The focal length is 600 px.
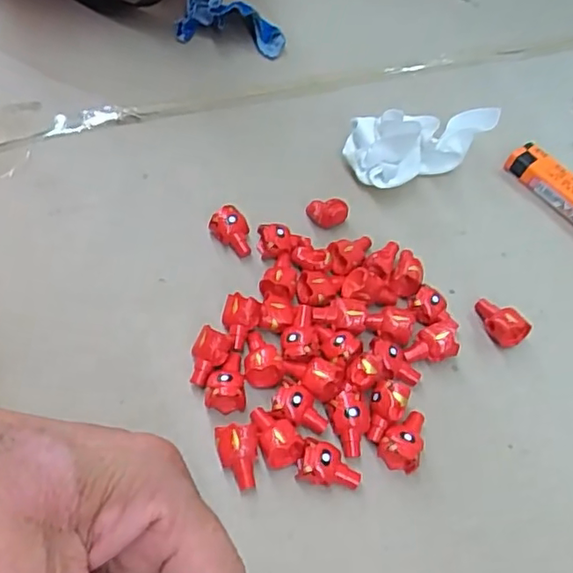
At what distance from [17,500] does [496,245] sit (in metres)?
0.26

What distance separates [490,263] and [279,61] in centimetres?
19.5

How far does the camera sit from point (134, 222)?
12.13 inches

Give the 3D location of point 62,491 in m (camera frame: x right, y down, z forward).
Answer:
(-0.060, 0.055, 0.161)

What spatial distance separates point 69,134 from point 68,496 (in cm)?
23.3

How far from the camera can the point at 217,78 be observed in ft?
1.22

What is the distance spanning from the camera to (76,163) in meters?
0.33

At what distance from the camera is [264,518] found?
234 millimetres

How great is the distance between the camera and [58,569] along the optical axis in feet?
0.50

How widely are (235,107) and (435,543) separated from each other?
0.26m

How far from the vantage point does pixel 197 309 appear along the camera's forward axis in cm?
28.0

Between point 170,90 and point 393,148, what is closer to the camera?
point 393,148

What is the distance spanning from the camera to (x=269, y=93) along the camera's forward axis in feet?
1.22

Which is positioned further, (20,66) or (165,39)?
(165,39)

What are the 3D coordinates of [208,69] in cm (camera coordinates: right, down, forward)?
(-5.0, -13.8, 38.1)

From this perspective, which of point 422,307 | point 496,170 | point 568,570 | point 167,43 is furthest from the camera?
point 167,43

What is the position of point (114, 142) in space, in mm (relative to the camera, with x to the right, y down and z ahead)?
(-97, -81, 337)

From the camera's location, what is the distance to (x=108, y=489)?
16.6cm

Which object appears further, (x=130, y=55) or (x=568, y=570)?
(x=130, y=55)

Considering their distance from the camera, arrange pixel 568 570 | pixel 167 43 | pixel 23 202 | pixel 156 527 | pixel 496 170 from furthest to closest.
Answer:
pixel 167 43 > pixel 496 170 > pixel 23 202 > pixel 568 570 > pixel 156 527

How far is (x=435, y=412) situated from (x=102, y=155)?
22.3cm

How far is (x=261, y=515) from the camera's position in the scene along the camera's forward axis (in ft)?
0.77

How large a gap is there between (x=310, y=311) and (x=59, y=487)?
0.14m
